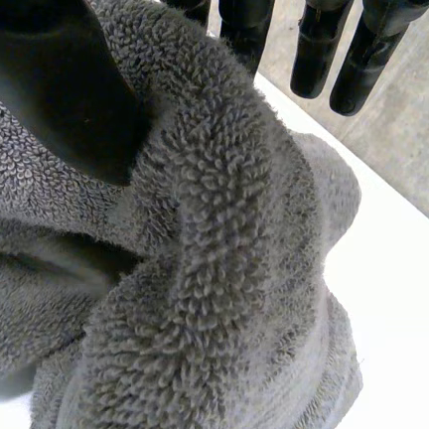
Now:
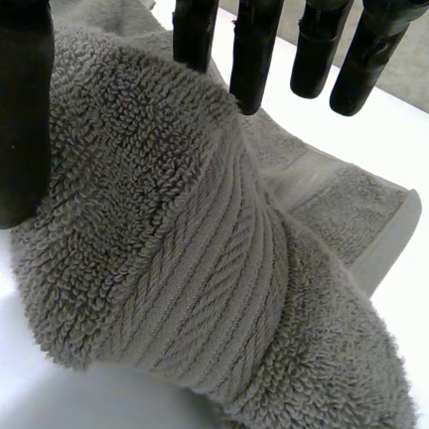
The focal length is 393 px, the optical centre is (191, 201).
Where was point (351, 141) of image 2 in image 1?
[408, 311]
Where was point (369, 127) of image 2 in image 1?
out of view
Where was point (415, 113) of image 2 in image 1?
out of view
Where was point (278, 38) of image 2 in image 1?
[359, 161]
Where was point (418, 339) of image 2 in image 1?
out of view
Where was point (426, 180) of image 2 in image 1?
out of view
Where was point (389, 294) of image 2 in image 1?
out of view
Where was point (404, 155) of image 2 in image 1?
out of view
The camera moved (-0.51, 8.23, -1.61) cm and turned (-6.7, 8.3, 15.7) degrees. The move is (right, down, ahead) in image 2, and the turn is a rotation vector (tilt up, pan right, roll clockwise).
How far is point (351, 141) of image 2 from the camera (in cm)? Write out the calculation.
Same point in image 1: (408, 311)
Lens distortion: small
Corrected for the turn = (408, 311) rotated by (6.7, -8.3, -15.7) degrees = (350, 208)
Parallax in y = 208 − 141 = 67 px
Pixels from centre = 208 − 201 = 7 px
Depth = (focal length × move down − pixels from centre × move ahead) ÷ parallax = (393 × 8.23 − 7 × (-1.61)) ÷ 67 = (3234.39 − (-11.27)) ÷ 67 = 3245.66 ÷ 67 = 48.4 cm
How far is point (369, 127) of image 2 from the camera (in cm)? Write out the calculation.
Same point in image 1: out of view, so can't triangulate
Depth ≈ 51.8 cm
